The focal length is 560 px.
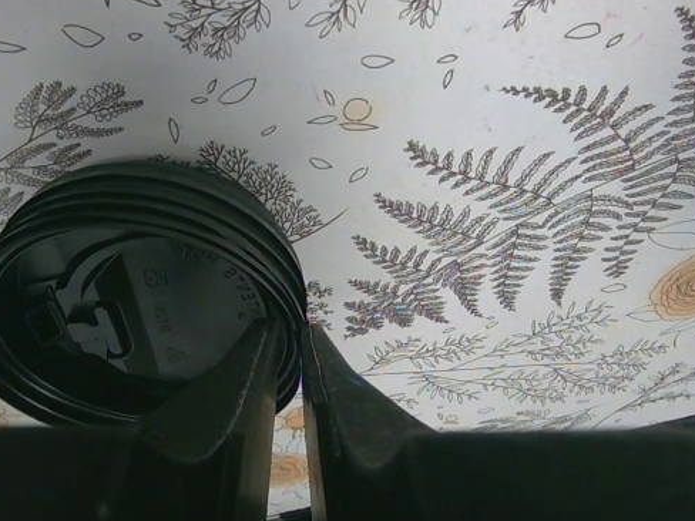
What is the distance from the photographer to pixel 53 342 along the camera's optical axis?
0.155 meters

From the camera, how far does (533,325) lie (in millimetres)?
230

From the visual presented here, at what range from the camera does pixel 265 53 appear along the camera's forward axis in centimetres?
13.6

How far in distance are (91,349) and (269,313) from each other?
0.057m

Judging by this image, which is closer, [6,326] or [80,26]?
[80,26]

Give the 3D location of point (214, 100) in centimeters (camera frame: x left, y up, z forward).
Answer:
(3.5, 4.2, 14.3)

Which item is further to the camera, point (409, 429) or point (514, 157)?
point (514, 157)

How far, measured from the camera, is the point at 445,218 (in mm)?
183

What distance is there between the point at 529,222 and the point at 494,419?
13.1 cm

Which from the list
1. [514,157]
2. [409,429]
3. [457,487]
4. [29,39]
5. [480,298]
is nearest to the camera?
[457,487]

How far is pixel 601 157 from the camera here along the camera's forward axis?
0.174 m

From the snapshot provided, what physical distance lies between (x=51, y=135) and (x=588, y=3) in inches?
5.51

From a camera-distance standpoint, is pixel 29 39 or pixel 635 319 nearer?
pixel 29 39

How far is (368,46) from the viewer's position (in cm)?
13.9

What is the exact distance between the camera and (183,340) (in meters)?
0.164

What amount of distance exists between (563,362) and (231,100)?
186 millimetres

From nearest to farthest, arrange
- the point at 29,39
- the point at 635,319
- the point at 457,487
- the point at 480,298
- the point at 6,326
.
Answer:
the point at 457,487 → the point at 29,39 → the point at 6,326 → the point at 480,298 → the point at 635,319

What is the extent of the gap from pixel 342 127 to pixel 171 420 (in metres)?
0.100

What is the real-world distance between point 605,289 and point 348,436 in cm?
17.6

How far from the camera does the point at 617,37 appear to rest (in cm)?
14.7

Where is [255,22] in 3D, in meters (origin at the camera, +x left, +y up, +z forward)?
(0.022, 0.056, 0.131)

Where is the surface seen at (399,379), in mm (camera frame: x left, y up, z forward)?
(-22, -52, 247)

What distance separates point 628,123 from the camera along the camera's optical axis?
16.6 cm
